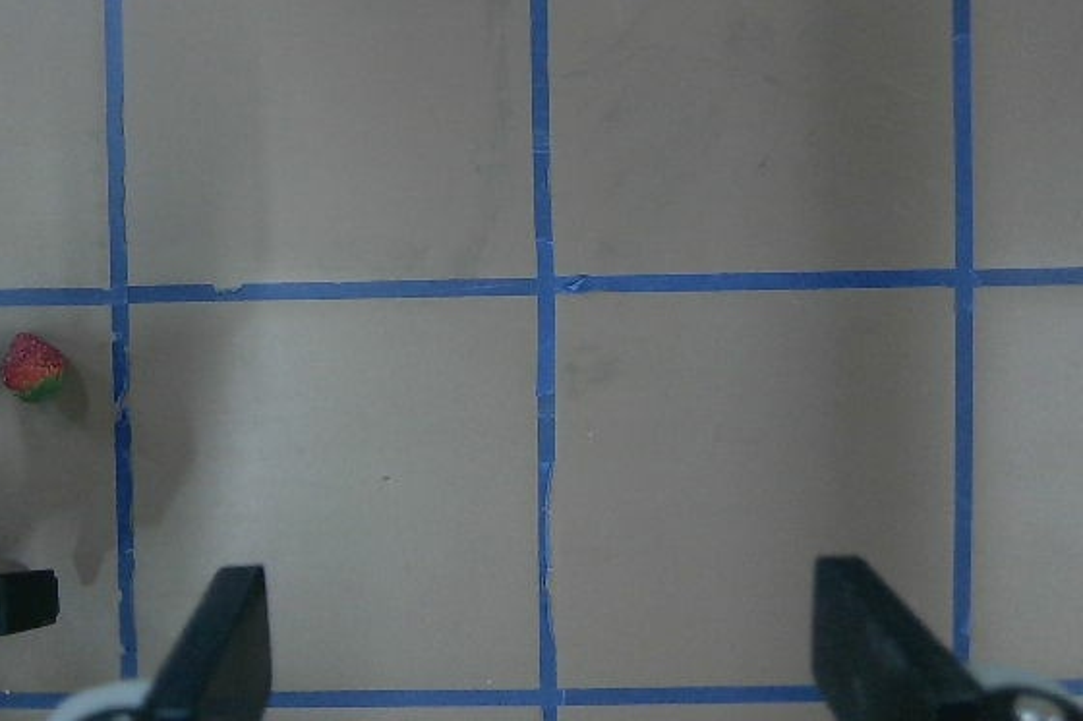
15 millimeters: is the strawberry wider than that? Yes
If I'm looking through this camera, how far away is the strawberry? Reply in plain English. That's 487 millimeters.
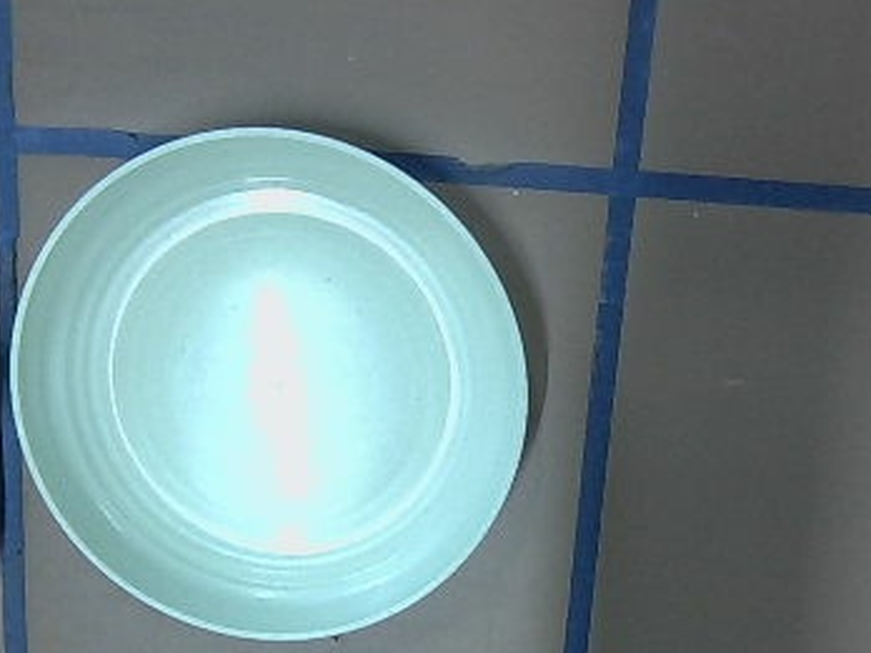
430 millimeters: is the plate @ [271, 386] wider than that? No
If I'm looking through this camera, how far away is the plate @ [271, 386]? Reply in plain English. That's 459 millimeters.
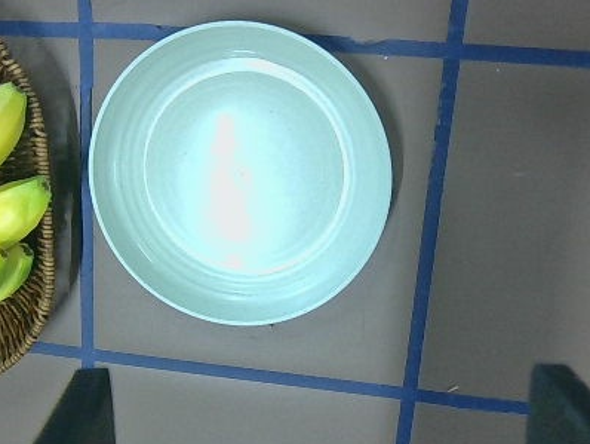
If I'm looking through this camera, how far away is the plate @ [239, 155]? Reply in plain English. That's 455 millimeters.
